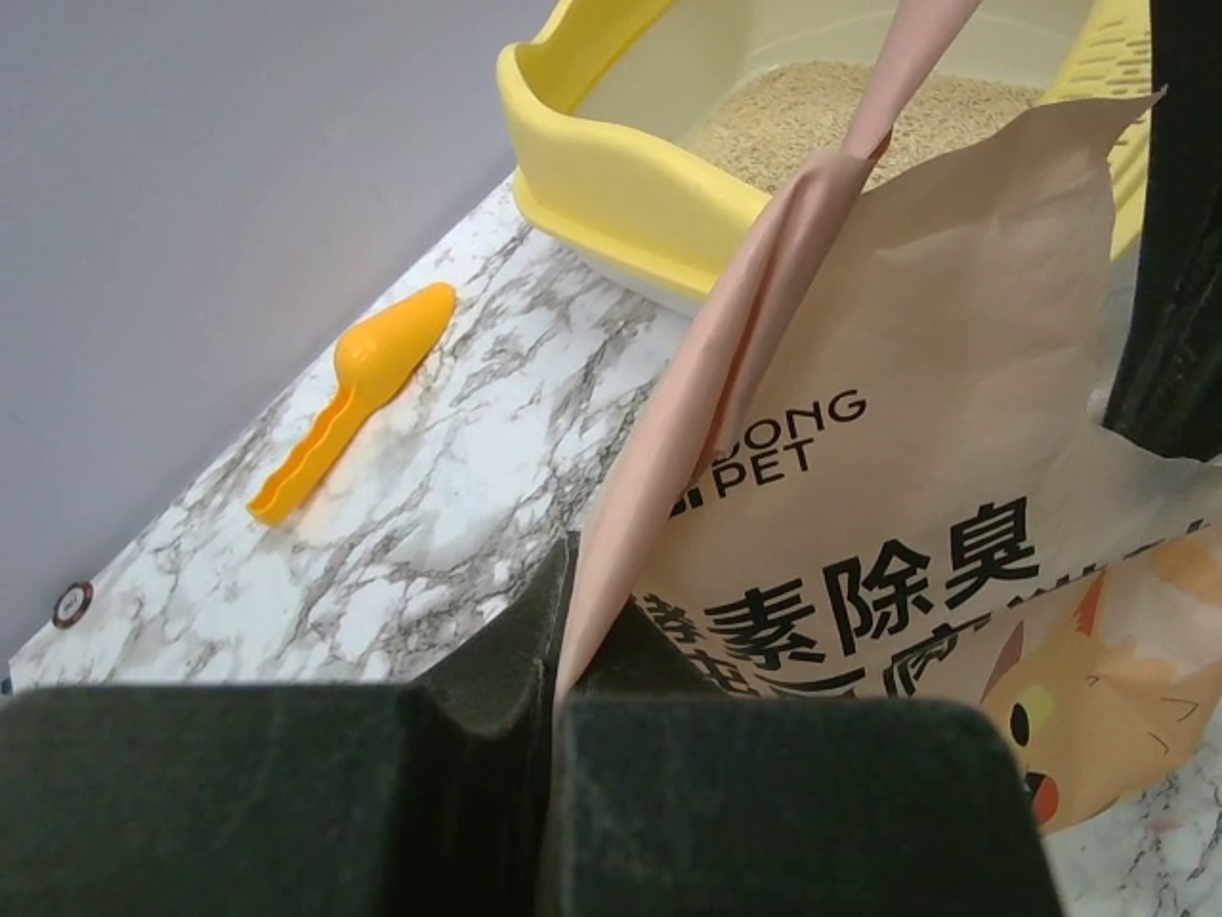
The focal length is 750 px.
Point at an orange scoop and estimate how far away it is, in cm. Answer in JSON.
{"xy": [379, 352], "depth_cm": 55.3}
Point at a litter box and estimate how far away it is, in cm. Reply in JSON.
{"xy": [617, 81], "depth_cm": 52.6}
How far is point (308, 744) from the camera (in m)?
0.03
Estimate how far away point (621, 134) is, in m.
0.36
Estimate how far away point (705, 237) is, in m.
0.37
